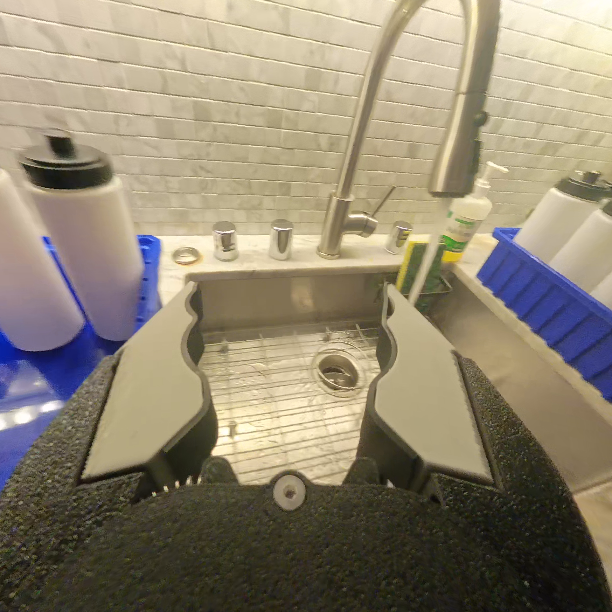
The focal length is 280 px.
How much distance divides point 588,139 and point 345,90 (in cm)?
61.0

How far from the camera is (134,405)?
70 mm

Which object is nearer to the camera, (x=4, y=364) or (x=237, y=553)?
(x=237, y=553)

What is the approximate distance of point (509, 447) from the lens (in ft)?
0.212

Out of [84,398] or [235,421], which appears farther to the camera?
[235,421]

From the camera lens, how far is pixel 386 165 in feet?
1.891

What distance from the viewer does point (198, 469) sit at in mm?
69

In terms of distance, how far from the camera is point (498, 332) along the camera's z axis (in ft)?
1.855

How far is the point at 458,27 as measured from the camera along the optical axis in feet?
1.493

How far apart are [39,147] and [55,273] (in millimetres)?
117

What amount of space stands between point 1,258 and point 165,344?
11.05 inches

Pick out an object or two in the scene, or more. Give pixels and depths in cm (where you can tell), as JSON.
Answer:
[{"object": "steel sink", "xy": [286, 303], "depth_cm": 59.5}, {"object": "soap pump bottle", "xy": [466, 212], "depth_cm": 57.3}, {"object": "blue bin", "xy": [13, 394], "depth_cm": 28.2}, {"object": "wire grid", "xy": [268, 387]}, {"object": "faucet", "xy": [473, 87], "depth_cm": 26.0}]

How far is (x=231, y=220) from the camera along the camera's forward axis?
1.838ft

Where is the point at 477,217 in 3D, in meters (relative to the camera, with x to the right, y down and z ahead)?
(0.335, -0.173, 0.574)

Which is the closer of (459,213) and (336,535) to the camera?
(336,535)

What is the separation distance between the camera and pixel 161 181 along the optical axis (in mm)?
477

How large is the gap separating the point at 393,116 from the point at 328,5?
0.189 meters

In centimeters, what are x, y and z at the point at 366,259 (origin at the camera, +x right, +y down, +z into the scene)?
(12.4, -9.5, 59.5)
